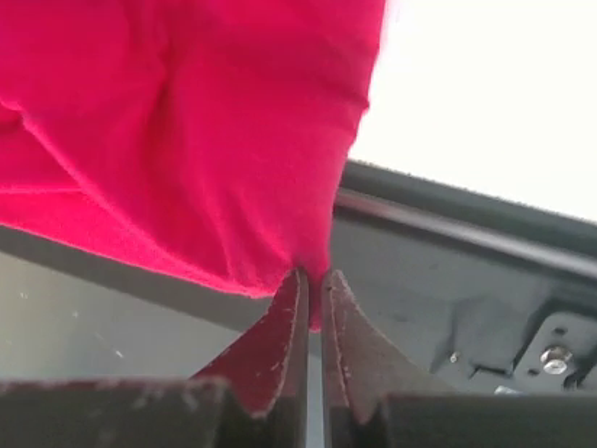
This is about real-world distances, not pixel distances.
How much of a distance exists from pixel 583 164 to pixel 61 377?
0.509 m

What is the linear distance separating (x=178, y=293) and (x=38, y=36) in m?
0.215

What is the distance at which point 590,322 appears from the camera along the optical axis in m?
0.278

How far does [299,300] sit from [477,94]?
0.158 m

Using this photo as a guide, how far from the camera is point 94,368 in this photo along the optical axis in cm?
51.9

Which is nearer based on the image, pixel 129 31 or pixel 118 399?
pixel 118 399

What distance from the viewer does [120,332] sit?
1.494 ft

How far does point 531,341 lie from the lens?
303 mm

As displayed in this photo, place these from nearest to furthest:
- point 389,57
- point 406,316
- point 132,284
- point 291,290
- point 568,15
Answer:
1. point 291,290
2. point 568,15
3. point 389,57
4. point 406,316
5. point 132,284

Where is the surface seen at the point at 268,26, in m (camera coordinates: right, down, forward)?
(-0.011, -0.073, 0.205)

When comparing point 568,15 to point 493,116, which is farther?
point 493,116

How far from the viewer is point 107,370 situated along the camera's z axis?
0.512 meters

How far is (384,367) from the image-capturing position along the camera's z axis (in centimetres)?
8.1

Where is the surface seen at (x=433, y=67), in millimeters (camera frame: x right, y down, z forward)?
(57, -66, 232)

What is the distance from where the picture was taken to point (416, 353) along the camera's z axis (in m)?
0.356

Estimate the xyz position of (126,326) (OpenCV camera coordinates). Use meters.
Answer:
(-0.135, 0.080, 0.445)

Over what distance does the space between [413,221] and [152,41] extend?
15.3cm

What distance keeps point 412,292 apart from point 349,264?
39 mm

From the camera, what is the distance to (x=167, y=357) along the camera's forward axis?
459 millimetres

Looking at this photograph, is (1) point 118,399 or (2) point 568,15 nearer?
(1) point 118,399

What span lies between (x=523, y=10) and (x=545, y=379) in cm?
21.0

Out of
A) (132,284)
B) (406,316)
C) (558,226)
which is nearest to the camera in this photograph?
(558,226)

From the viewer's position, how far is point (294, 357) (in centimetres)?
9.0
